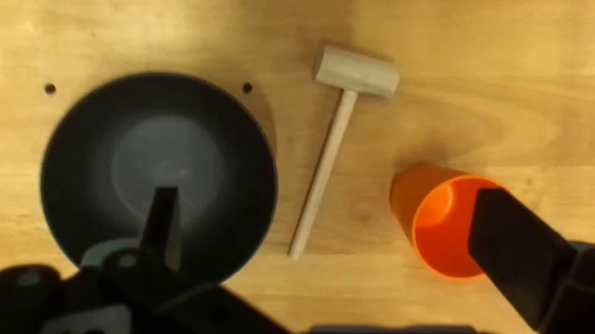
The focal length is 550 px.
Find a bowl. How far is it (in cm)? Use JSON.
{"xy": [165, 148], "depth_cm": 45.2}
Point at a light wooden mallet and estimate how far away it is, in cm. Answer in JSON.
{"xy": [357, 74], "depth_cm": 41.6}
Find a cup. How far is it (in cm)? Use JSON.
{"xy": [441, 228], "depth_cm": 45.0}
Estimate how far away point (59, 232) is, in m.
0.405
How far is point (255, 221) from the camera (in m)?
0.423
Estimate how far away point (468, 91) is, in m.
0.448
